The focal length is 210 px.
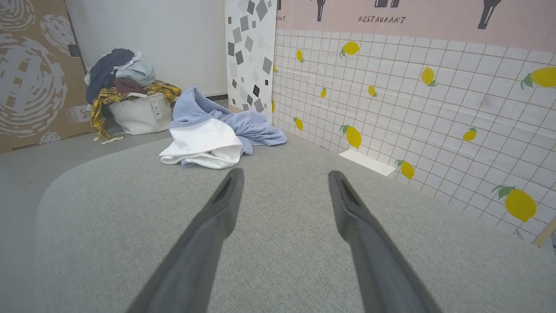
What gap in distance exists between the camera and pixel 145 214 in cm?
29.3

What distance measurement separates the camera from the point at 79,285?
0.21m

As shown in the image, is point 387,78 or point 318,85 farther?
point 318,85

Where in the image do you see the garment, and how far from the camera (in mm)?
[256, 126], 480 mm

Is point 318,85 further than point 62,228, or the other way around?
point 318,85

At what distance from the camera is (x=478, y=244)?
0.875ft

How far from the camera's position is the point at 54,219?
296mm

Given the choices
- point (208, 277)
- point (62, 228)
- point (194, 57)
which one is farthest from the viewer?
point (194, 57)

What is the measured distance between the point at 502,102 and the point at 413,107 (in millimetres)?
236

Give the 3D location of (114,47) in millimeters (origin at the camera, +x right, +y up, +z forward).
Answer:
(-1096, 730, 1396)

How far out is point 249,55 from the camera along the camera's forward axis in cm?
134.4

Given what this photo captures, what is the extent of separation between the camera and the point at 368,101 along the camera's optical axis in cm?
87.6

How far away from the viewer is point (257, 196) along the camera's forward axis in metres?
0.32

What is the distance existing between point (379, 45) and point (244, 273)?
0.88 meters

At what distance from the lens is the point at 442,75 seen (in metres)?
0.67

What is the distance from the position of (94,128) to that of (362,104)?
5.294 feet

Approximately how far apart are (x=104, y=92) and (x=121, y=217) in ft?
3.97

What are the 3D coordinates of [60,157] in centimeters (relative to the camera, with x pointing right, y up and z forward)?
(-117.4, -1.2, 110.9)
